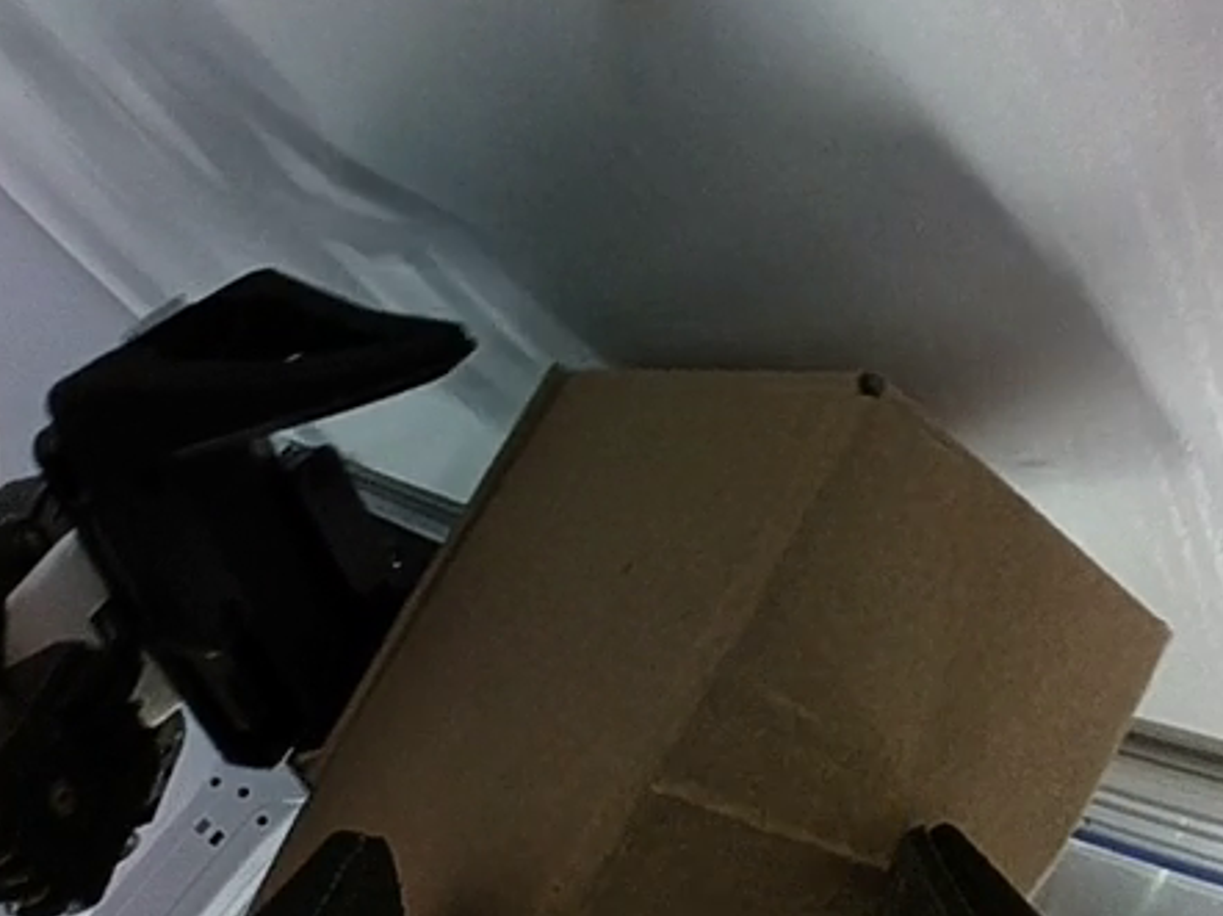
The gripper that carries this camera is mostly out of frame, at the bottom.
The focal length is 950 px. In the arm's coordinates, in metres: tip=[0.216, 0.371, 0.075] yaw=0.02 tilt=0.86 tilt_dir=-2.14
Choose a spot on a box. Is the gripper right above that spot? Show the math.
Box: at (734, 632)
Going straight down, the gripper lands at: (955, 337)
Offset right in the image: about -0.007 m
Offset up in the image: about 0.019 m (measured parallel to the ground, though from here the point appears below the landing spot)
Image right, in the arm's axes = (cos(yaw), sin(yaw)) = (cos(0.02), sin(0.02)) = (1.000, 0.020)
Image up, in the arm's axes = (-sin(yaw), cos(yaw)) = (-0.020, 1.000)
Move = offset right * image right + offset up * image up = -0.007 * (1.000, 0.020) + 0.019 * (-0.020, 1.000) = (-0.007, 0.019) m
Goal = tip + move = (0.216, 0.371) + (-0.007, 0.019) = (0.209, 0.390) m
Distance to move = sqrt((-0.007)^2 + 0.019^2) = 0.02025 m
Lined up (within 0.02 m)? 0.02025 >= 0.02, so no
